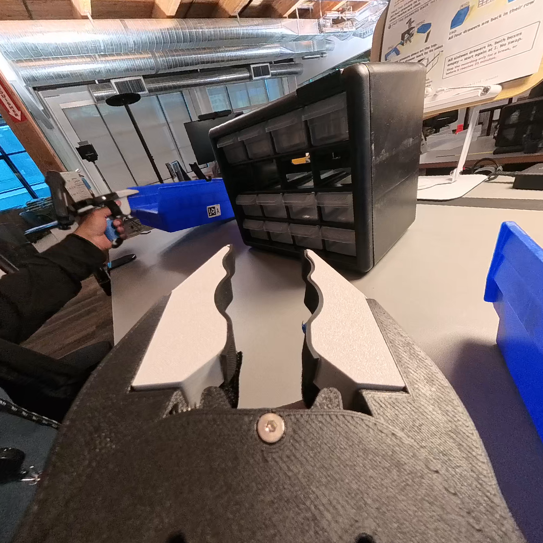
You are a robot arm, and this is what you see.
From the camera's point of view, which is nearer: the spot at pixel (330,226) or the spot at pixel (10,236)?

Between the spot at pixel (330,226) and the spot at pixel (10,236), the lens is nearest to the spot at pixel (330,226).

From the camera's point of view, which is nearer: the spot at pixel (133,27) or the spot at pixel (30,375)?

Between the spot at pixel (133,27) and the spot at pixel (30,375), the lens is nearest to the spot at pixel (30,375).

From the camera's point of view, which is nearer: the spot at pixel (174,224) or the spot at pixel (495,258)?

Between the spot at pixel (174,224) and the spot at pixel (495,258), the lens is nearest to the spot at pixel (495,258).

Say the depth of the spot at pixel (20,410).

From the lens, the spot at pixel (20,410) is about 231 mm away.

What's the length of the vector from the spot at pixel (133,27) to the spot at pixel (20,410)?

The spot at pixel (133,27) and the spot at pixel (20,410) sit about 5405 mm from each other.

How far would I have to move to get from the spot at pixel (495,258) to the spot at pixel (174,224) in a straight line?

Straight-line distance, the spot at pixel (495,258) to the spot at pixel (174,224): 537 mm.

